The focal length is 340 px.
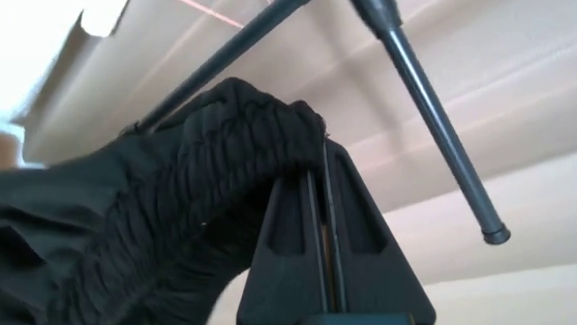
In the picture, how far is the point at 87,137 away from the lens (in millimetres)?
1007

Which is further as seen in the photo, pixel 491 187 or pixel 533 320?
pixel 533 320

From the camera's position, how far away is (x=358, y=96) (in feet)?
1.795

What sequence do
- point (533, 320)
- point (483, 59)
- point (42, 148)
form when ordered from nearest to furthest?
point (483, 59) < point (533, 320) < point (42, 148)

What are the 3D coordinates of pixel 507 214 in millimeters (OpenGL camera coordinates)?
(349, -83, -531)

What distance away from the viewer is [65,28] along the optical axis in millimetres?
618

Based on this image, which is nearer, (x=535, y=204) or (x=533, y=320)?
(x=535, y=204)

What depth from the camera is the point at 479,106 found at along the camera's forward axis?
471mm

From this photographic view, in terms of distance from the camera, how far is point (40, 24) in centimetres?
59.8

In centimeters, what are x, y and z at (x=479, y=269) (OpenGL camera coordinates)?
(34.9, -19.6, -60.9)

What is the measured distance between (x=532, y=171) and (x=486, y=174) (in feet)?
0.191

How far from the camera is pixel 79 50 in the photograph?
0.688 metres

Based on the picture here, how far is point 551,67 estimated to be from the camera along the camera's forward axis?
0.416 metres

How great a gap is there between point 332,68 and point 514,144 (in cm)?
29.3

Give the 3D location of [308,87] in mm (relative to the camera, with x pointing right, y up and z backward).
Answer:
(35, 131, -588)

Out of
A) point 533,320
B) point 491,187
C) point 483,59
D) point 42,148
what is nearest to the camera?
point 483,59

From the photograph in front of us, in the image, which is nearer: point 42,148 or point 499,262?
point 499,262

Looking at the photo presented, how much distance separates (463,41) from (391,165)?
217mm

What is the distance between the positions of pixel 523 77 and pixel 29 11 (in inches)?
31.18

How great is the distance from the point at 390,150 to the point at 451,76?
0.489 feet

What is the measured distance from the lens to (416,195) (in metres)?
0.573

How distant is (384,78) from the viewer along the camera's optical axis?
1.682 ft

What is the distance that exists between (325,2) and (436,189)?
34.6 centimetres
